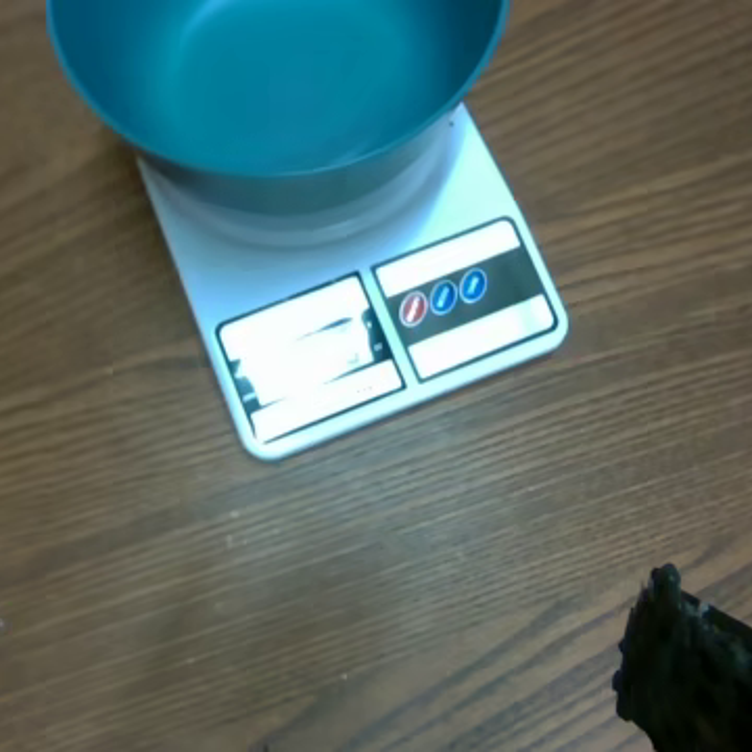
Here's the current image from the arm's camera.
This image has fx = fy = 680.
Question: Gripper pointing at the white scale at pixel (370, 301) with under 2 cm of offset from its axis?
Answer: no

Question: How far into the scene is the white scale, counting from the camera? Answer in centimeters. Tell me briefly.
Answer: About 29.7 cm from the camera.

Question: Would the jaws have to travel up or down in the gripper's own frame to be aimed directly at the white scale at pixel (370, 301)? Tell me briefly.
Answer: Move down.

